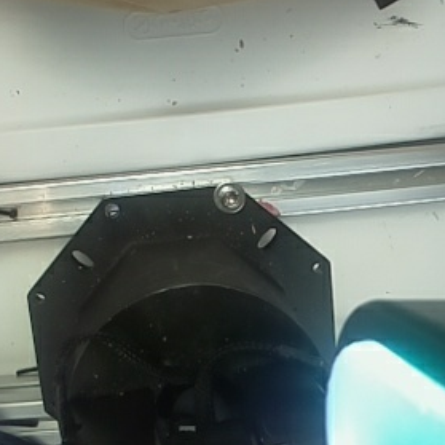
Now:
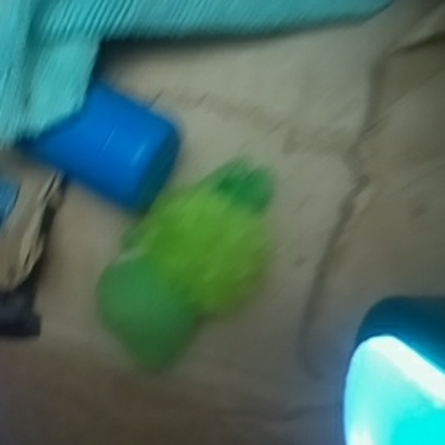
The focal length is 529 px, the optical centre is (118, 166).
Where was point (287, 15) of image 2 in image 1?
out of view
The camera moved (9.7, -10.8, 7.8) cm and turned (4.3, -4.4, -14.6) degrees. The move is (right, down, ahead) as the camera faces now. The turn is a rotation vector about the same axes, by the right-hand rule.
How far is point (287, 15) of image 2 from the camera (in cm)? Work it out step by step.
Match in image 1: out of view, so can't triangulate
Estimated depth ≈ 18.8 cm
